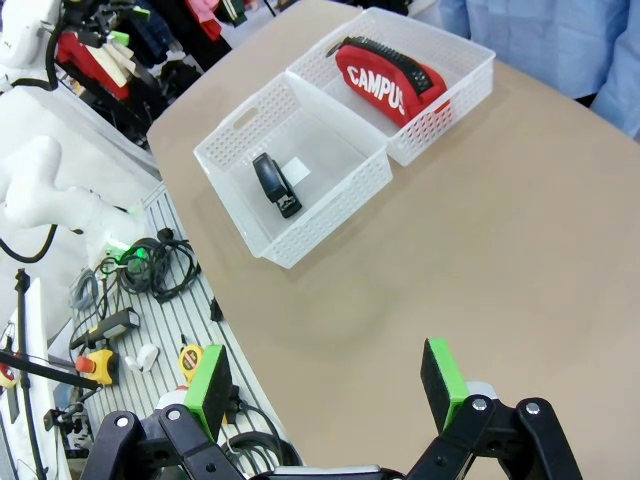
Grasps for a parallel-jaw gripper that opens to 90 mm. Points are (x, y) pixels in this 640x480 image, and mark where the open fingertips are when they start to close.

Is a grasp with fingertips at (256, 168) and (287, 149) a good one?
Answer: No

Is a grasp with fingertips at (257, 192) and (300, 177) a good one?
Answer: Yes

